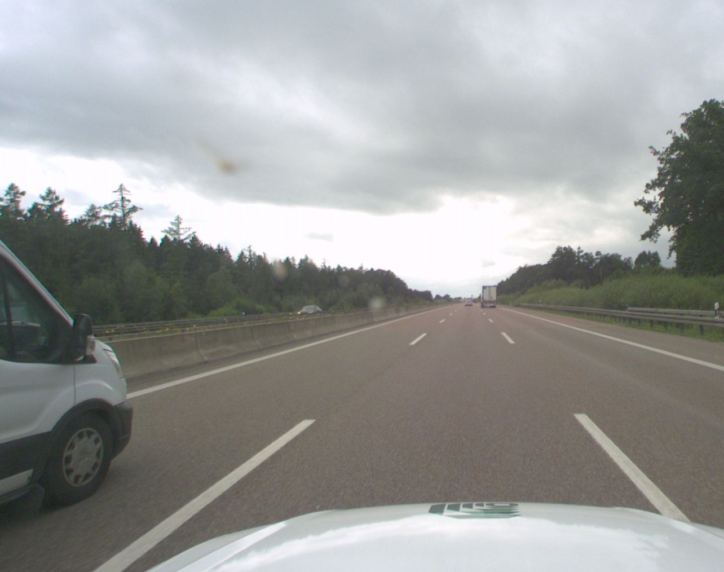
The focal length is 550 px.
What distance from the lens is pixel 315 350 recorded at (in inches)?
705

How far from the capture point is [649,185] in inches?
2614

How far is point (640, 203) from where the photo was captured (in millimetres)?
66316

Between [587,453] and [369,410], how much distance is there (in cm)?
343

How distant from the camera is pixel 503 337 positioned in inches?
818

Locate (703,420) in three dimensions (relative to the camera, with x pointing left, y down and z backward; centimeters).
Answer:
(-416, 163, -603)

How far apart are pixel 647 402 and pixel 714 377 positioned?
2.99m

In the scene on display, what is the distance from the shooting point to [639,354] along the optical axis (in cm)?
1334

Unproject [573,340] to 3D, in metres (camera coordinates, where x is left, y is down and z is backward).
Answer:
(-7.50, 1.91, -18.37)

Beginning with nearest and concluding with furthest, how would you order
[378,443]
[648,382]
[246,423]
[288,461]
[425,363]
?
[288,461]
[378,443]
[246,423]
[648,382]
[425,363]

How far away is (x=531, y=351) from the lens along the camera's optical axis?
15.2m

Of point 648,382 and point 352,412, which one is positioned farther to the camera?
point 648,382

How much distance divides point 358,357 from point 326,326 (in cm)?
1165

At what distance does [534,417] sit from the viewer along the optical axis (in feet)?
22.0

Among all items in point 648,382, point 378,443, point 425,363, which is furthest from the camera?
point 425,363

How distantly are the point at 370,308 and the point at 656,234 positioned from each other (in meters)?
45.7

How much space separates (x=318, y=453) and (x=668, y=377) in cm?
714

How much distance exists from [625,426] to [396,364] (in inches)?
305

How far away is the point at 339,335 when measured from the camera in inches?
965

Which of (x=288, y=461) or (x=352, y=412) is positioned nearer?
(x=288, y=461)

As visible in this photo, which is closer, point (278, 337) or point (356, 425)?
point (356, 425)

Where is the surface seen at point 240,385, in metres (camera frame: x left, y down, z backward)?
(2.20, 1.85, -10.89)

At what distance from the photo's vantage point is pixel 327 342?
2125 centimetres
